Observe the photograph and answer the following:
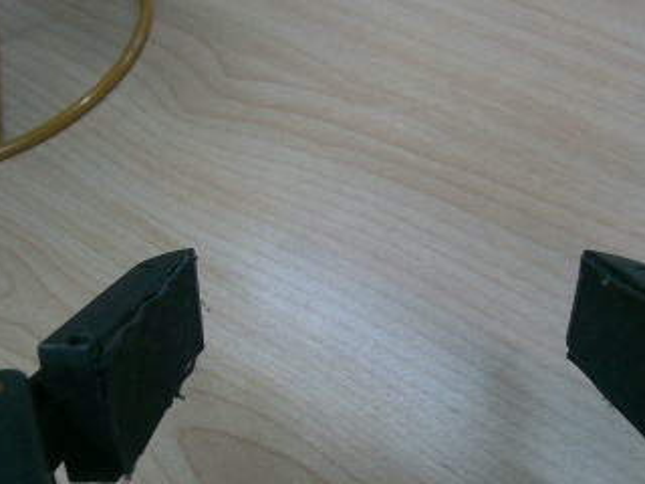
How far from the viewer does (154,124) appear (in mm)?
186

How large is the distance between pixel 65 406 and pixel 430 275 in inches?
4.31

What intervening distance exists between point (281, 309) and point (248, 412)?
33 mm

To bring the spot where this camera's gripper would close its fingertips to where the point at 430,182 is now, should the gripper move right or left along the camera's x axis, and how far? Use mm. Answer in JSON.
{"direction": "right", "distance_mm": 25}

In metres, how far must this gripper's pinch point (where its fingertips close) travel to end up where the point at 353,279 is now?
0.036

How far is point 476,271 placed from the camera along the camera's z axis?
5.62 inches

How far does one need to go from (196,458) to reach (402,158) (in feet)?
0.400

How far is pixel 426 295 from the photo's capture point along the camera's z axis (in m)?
0.141

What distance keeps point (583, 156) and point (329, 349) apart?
11.7cm

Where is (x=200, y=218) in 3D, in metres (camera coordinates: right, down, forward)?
(-0.044, -0.008, 0.163)

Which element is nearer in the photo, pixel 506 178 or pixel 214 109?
pixel 506 178

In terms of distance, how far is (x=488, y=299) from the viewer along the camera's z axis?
13.8 cm

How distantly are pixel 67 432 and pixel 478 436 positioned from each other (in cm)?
10.3

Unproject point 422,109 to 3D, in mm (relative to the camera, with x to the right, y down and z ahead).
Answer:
(41, -53, 175)

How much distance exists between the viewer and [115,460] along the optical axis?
65mm

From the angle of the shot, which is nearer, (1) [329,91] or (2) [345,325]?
(2) [345,325]

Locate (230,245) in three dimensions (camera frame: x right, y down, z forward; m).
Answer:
(-0.032, 0.001, 0.158)

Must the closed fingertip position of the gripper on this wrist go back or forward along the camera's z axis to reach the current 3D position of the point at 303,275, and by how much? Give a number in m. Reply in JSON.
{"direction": "forward", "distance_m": 0.038}

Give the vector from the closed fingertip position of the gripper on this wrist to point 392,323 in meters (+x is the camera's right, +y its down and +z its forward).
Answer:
(0.007, 0.020, 0.027)

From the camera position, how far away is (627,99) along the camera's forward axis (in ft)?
0.547

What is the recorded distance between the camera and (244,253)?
156mm

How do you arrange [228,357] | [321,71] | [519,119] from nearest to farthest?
1. [228,357]
2. [519,119]
3. [321,71]

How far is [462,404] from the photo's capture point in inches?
4.95

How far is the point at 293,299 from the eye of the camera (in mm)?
146

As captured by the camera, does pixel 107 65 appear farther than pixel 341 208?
Yes

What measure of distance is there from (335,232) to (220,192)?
0.155 feet

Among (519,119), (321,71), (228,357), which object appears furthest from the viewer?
(321,71)
